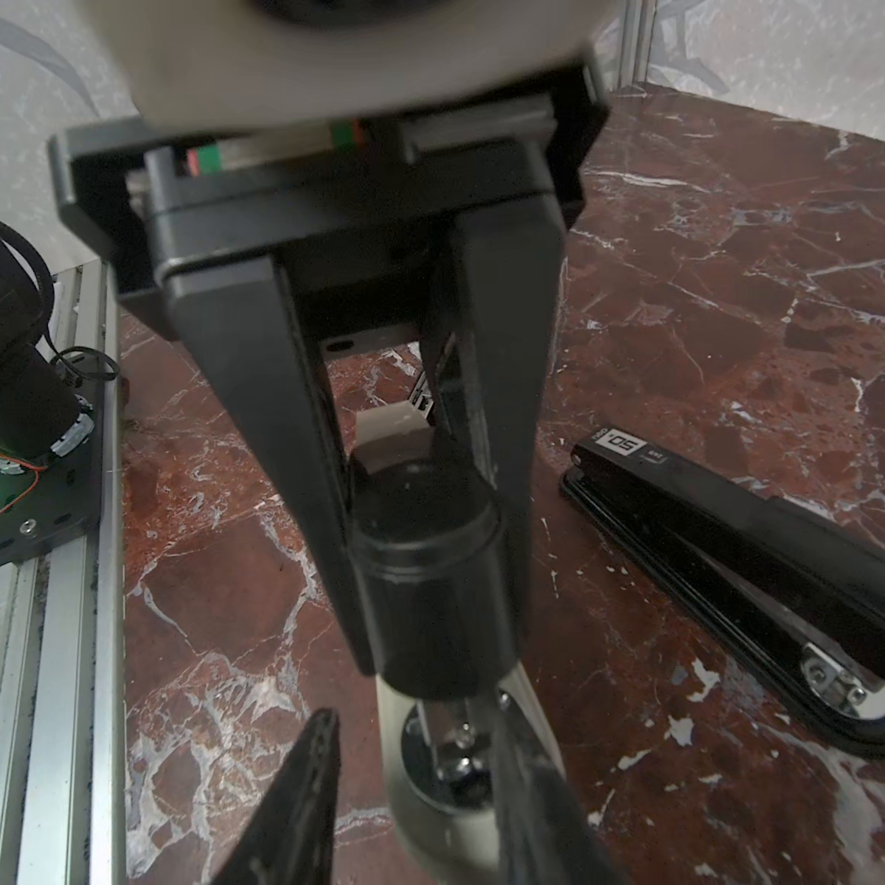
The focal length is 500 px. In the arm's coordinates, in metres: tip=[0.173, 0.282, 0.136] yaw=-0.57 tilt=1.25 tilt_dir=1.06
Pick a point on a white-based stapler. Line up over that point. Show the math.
White-based stapler: at (444, 783)
Spot straight below the gripper: (408, 739)
Offset right in the picture ≈ 0.006 m
Offset up in the picture ≈ -0.007 m
Picture right, in the arm's axes = (cos(yaw), sin(yaw)) = (cos(-0.57), sin(-0.57)) = (0.842, -0.540)
Picture up, in the arm's axes = (-sin(yaw), cos(yaw)) = (0.540, 0.842)
Move = offset right × picture right + offset up × picture up = 0.006 × (0.842, -0.540) + (-0.007) × (0.540, 0.842) = (0.001, -0.009) m
Target = tip + move = (0.173, 0.282) + (0.001, -0.009) = (0.174, 0.273) m
Distance to move = √(0.001² + (-0.009)²) = 0.009 m
Lined up to begin with (within 0.02 m)? 0.009 < 0.02, so yes
